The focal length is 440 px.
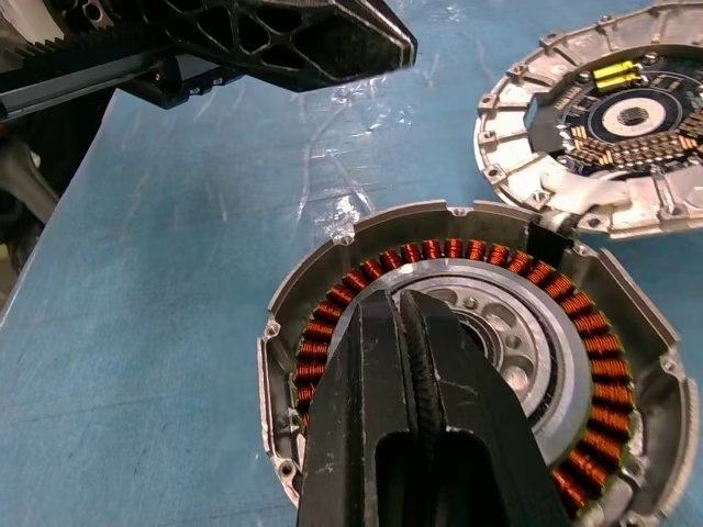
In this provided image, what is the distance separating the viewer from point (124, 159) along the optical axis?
0.794ft

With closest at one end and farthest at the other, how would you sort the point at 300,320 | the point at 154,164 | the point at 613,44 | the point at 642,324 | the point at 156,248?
the point at 642,324
the point at 300,320
the point at 613,44
the point at 156,248
the point at 154,164

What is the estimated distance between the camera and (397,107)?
0.769 feet

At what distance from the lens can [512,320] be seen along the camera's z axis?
0.346 feet

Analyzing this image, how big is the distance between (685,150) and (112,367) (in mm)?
191

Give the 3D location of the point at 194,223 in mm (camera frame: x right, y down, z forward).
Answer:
(-68, -19, 196)

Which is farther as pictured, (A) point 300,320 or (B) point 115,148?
(B) point 115,148

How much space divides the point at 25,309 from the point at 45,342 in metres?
0.025

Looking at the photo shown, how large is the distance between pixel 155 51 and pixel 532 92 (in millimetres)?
120

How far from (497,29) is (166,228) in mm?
245

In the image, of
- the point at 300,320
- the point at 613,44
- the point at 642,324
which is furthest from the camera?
the point at 613,44

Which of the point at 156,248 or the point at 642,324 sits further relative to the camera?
the point at 156,248

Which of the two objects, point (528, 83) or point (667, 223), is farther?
point (528, 83)

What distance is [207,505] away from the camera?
119mm

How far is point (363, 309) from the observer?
0.087m

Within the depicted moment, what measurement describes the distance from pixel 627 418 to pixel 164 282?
6.29 inches

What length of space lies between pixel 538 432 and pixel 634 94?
11.0 centimetres

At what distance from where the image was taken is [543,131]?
0.137 m

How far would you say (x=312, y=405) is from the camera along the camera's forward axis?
0.220ft

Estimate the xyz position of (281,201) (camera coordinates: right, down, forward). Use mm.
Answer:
(-29, -29, 196)

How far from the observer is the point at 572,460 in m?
0.087

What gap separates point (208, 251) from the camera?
0.183 metres

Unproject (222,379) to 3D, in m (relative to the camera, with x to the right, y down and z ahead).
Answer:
(-0.041, 0.038, 0.143)
